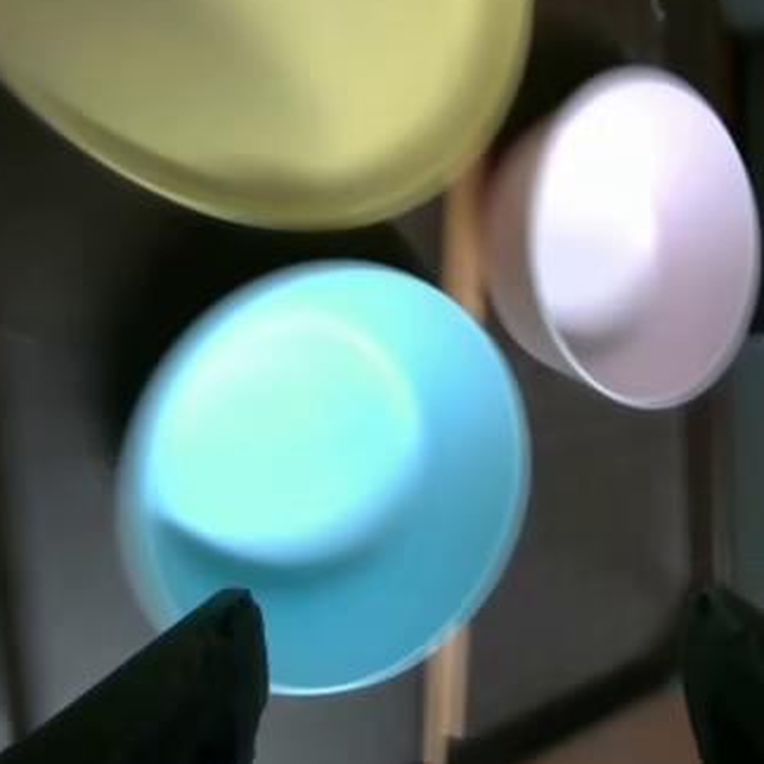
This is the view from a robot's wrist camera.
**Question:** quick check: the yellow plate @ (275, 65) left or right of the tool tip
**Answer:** left

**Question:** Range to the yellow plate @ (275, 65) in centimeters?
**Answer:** 24.2

